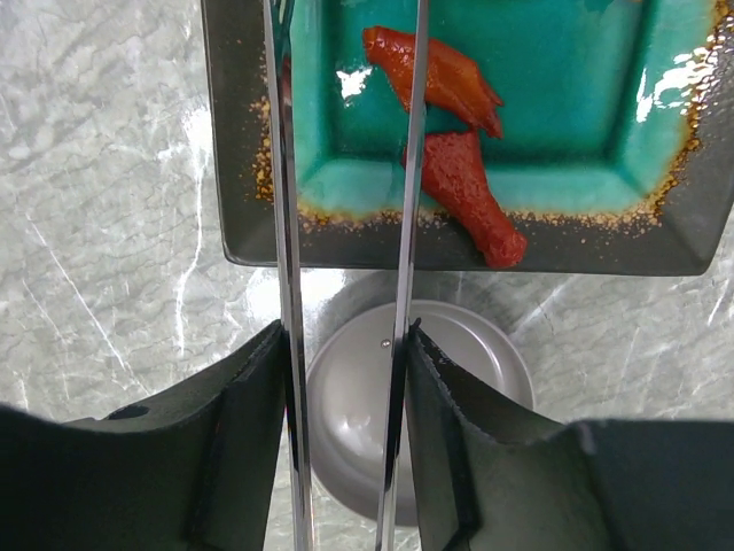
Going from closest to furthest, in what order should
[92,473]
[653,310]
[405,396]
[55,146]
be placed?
[92,473]
[405,396]
[55,146]
[653,310]

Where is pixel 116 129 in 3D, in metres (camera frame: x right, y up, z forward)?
(-0.109, 0.065, 0.195)

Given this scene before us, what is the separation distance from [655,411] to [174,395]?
0.26m

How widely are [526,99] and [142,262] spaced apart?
7.41 inches

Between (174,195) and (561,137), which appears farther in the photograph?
(174,195)

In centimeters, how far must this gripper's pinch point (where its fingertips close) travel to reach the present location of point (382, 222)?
5.8

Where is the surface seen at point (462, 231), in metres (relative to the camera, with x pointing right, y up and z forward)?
(0.041, 0.020, 0.188)

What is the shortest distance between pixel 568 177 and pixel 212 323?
18.0cm

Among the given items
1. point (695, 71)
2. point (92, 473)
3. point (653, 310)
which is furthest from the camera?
point (653, 310)

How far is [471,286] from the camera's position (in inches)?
8.62

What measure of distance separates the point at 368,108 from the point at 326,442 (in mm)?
159

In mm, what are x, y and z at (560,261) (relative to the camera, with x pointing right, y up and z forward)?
(83, 7, 190)

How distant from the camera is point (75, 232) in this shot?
21.3 centimetres

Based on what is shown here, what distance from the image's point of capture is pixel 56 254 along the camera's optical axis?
0.22m

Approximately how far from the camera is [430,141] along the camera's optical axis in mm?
167

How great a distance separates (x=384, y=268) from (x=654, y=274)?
0.380 ft

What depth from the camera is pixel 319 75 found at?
0.570ft

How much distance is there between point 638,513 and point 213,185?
20.2 cm

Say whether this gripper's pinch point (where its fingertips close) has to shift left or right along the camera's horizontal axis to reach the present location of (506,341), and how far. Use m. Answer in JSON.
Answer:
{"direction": "right", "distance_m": 0.071}

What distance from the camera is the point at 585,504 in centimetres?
3.3

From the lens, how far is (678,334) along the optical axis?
226 millimetres

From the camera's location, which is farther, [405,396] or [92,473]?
[405,396]

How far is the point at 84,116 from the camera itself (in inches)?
7.61

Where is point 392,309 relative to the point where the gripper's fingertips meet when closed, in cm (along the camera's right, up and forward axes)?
(1.9, 0.3, 6.6)

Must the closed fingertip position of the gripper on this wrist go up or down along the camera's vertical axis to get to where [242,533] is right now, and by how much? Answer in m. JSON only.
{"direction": "down", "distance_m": 0.035}

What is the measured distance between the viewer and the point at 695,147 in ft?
0.58

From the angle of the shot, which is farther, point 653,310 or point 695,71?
point 653,310
